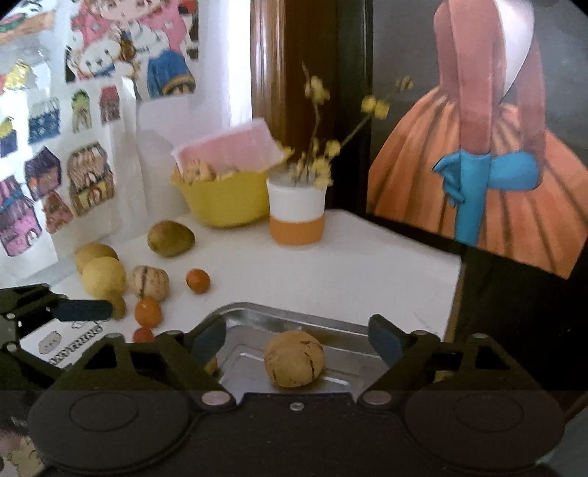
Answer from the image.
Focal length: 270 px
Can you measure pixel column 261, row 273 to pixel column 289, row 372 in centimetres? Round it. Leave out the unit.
17

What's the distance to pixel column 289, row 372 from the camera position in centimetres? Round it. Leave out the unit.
19

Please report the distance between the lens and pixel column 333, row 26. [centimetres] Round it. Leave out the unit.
49

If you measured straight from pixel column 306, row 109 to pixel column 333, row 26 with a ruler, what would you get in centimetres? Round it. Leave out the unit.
25

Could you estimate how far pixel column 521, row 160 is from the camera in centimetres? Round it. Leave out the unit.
41

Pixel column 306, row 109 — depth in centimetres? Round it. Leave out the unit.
51

